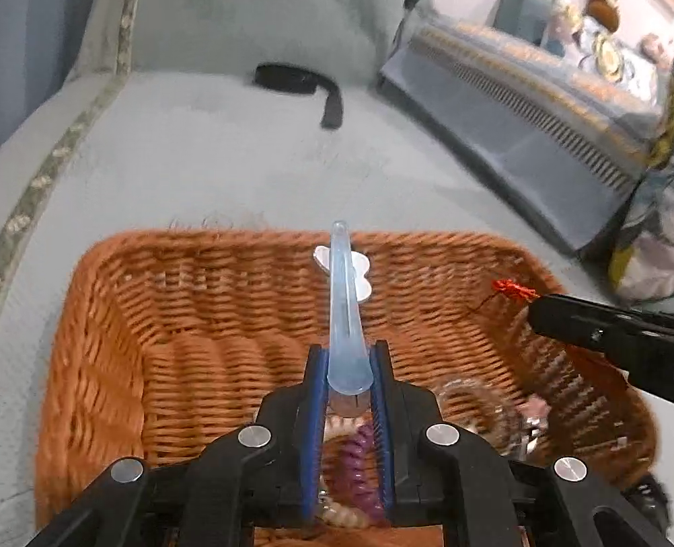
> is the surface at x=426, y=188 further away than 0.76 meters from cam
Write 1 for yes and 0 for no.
0
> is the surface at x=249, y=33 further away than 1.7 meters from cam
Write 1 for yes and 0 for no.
0
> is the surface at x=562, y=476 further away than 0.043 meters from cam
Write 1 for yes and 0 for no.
1
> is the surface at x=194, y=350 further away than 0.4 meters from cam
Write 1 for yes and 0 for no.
0
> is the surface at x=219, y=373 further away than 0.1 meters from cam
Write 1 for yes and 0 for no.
1
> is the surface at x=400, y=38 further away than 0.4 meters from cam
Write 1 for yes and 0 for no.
1
